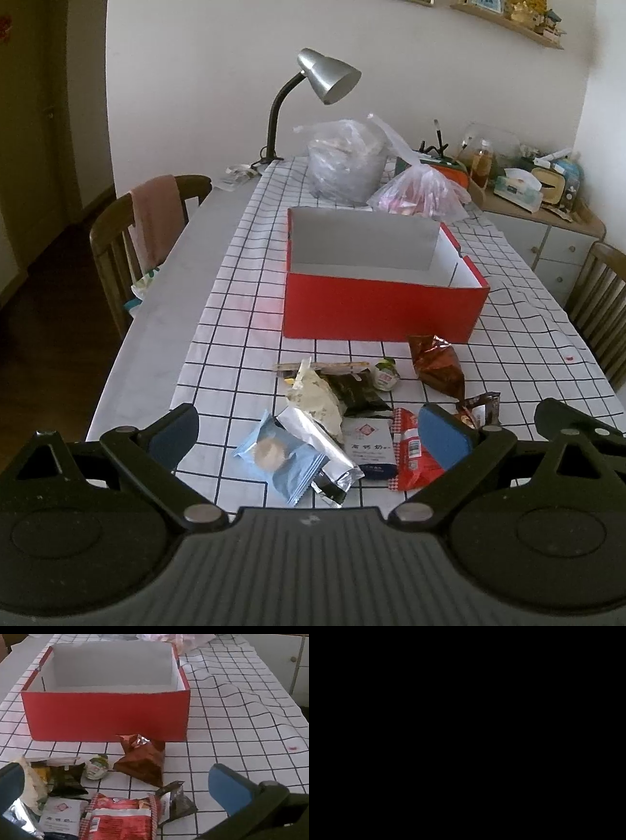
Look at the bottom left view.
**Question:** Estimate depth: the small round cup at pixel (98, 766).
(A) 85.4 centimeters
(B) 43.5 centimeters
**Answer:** (B)

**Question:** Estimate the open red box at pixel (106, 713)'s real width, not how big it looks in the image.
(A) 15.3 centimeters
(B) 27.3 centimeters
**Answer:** (B)

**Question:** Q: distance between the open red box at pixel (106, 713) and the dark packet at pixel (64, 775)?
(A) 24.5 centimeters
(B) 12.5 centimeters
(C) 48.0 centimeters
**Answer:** (B)

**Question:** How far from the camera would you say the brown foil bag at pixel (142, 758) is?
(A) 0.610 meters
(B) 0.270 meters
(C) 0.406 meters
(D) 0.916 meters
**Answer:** (C)

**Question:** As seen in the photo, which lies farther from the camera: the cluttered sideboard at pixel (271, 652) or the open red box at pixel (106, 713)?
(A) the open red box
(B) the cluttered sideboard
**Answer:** (B)

